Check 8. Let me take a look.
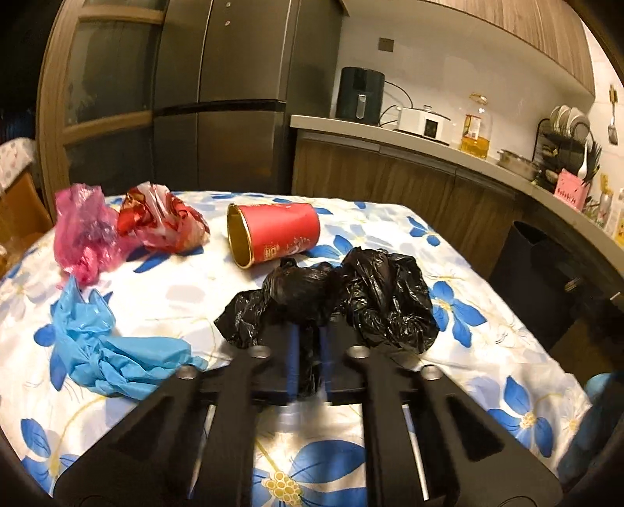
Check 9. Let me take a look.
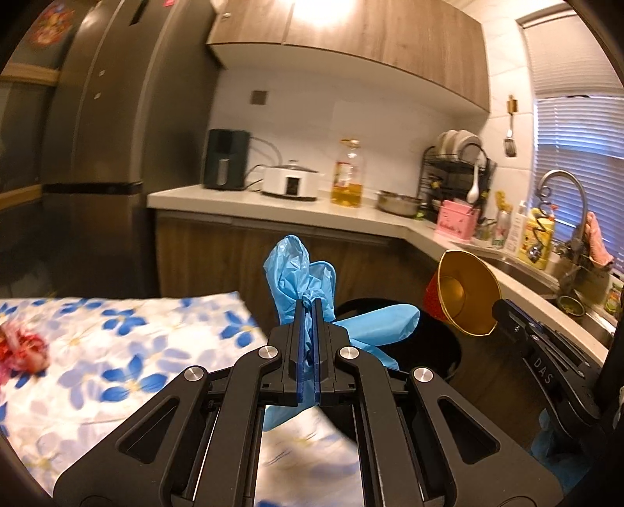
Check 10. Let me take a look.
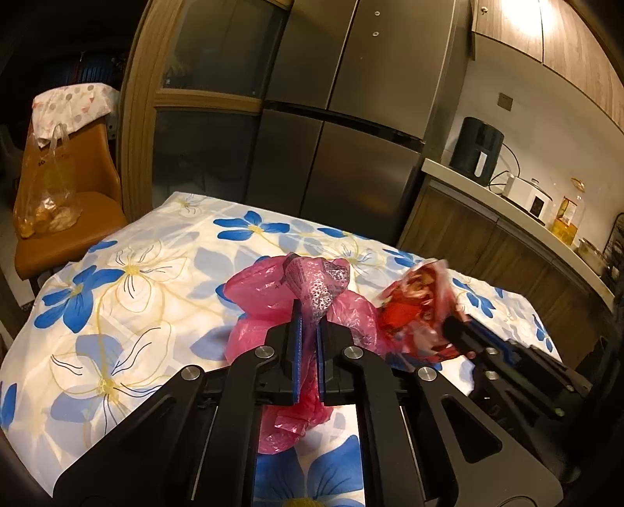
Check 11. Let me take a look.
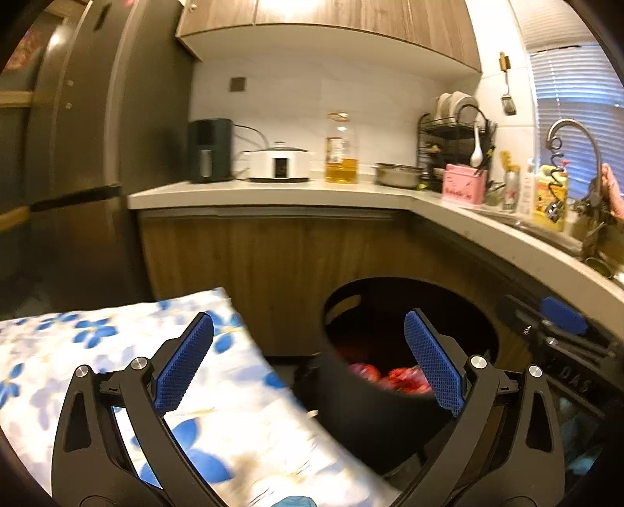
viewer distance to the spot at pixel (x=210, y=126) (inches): 35.6
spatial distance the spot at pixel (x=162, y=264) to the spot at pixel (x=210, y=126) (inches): 24.9
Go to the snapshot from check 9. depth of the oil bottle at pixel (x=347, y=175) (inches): 43.3
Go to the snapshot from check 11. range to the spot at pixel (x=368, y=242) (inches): 31.2
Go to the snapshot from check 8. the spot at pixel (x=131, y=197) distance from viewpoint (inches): 7.6
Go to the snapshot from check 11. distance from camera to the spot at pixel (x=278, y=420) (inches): 7.7
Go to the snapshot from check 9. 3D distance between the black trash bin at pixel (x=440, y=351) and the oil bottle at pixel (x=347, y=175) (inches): 36.5
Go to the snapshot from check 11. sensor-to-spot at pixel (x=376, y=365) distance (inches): 14.8
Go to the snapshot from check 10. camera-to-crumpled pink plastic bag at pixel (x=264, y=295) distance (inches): 4.5
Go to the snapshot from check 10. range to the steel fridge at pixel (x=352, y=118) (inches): 28.0
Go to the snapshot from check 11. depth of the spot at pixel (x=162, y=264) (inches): 29.9
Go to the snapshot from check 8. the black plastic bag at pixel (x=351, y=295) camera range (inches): 6.2
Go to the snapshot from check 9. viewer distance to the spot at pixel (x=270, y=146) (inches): 48.1
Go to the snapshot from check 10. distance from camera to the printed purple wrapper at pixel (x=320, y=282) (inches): 4.3
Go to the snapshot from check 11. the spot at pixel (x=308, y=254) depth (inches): 31.0
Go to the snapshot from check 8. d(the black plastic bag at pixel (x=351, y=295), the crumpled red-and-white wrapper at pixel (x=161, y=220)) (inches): 7.6
